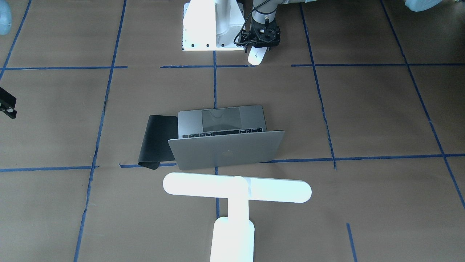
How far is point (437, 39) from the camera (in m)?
1.123
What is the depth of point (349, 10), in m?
1.162
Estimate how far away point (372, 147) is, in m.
0.883
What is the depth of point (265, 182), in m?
0.469
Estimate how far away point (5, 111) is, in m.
0.587
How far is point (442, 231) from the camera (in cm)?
78.1
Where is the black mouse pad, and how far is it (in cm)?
(156, 149), 83.8 cm
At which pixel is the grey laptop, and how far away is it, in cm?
(208, 139), 65.1 cm
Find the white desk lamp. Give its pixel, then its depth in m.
(233, 238), 0.423 m
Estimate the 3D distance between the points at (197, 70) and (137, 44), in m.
0.275
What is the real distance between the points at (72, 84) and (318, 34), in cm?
101.4
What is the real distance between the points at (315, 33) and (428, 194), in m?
0.743
